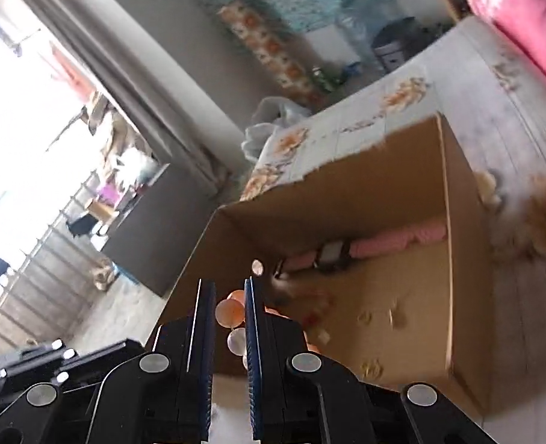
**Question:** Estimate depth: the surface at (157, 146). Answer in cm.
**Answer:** 195.4

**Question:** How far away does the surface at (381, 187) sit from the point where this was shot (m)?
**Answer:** 0.341

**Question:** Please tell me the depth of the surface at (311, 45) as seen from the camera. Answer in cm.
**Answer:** 199.0

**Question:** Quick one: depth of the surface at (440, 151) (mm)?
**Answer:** 286

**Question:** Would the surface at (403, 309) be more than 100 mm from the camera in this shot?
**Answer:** Yes

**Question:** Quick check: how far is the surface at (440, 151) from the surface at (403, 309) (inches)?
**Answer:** 5.5

